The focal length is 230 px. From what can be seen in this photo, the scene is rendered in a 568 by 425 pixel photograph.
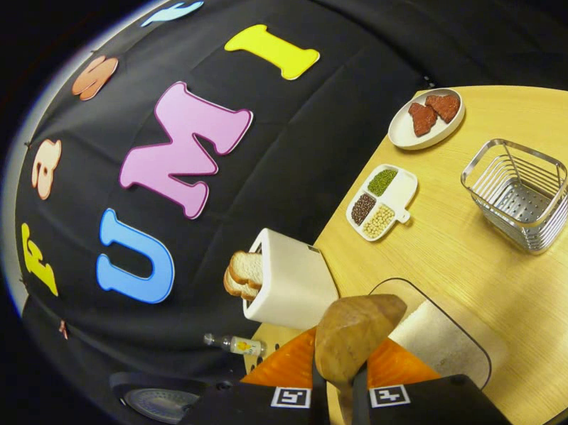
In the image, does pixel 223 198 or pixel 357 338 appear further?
pixel 223 198

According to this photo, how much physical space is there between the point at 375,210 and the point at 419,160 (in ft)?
0.491

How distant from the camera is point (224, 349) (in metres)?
0.538

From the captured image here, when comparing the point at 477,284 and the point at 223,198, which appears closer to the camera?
the point at 477,284

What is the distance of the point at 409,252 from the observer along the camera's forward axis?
1.040 ft

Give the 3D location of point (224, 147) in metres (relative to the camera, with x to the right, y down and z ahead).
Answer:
(-0.167, -0.197, 0.585)

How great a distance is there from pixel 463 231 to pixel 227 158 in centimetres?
56.9

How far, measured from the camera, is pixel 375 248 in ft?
1.303

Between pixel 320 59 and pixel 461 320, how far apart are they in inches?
31.84

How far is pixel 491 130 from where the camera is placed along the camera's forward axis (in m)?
0.239

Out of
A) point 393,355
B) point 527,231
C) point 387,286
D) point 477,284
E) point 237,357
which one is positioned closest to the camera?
point 393,355

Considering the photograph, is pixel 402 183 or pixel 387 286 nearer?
pixel 387 286

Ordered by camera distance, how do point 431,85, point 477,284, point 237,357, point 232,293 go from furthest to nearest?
point 237,357
point 431,85
point 232,293
point 477,284

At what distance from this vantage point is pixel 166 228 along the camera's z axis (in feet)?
1.971

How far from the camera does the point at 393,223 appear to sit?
37.1cm

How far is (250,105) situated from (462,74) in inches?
29.77

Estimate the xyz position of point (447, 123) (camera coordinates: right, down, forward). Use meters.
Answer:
(0.303, -0.209, 0.329)

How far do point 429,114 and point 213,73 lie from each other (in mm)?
586

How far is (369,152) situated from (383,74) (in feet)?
1.164

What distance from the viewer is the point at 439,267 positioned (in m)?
0.253

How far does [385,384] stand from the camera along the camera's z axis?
5.8 centimetres

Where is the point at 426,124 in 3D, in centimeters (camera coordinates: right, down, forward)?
(29.0, -22.5, 38.4)

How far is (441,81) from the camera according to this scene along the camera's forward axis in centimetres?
58.6
